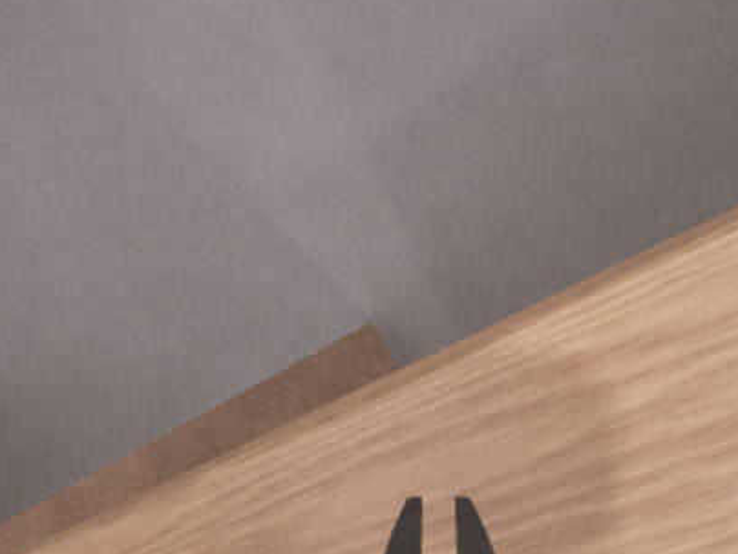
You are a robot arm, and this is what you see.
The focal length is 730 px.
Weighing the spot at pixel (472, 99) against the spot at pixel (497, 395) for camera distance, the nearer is the spot at pixel (497, 395).
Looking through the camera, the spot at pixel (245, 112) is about 1155mm away.
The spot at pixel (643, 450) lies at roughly 169mm from the camera.
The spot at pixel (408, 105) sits 1043mm from the camera.
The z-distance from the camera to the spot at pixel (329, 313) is 1153mm.
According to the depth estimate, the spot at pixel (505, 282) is 1027mm from the camera.
